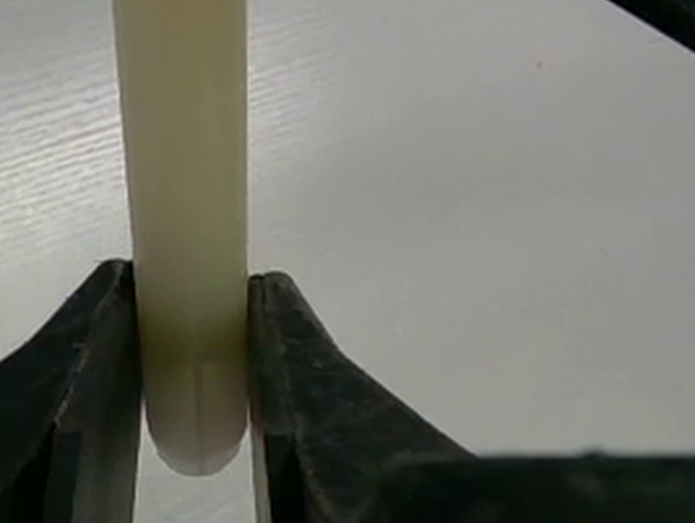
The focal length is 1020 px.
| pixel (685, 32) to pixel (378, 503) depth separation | 59 millimetres |
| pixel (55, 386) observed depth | 96 millimetres |
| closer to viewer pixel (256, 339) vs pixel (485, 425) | pixel (256, 339) |
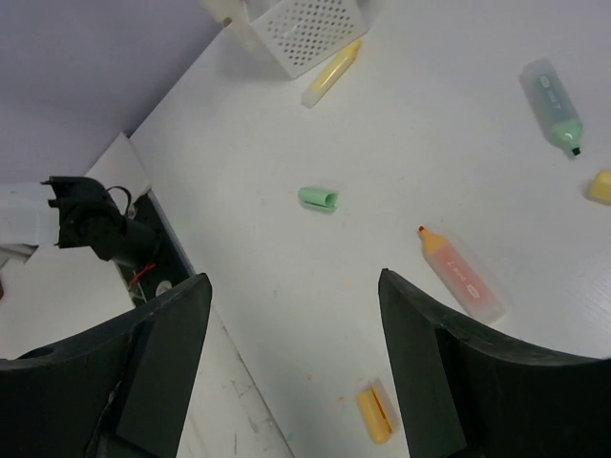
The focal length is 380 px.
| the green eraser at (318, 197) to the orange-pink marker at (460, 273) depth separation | 89 millimetres |
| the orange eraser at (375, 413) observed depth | 312 millimetres |
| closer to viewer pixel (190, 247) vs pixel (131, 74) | pixel (190, 247) |
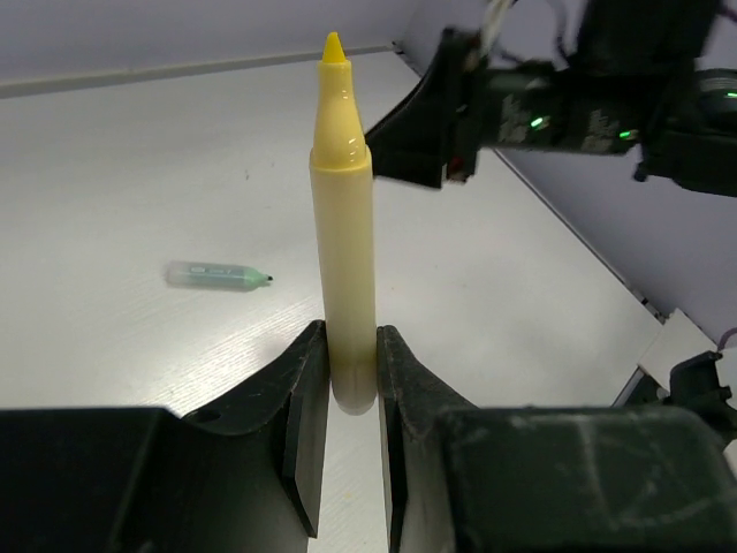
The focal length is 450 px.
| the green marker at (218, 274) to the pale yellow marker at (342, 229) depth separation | 354 millimetres |
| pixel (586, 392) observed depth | 583 millimetres |
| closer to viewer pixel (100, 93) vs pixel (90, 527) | pixel (90, 527) |
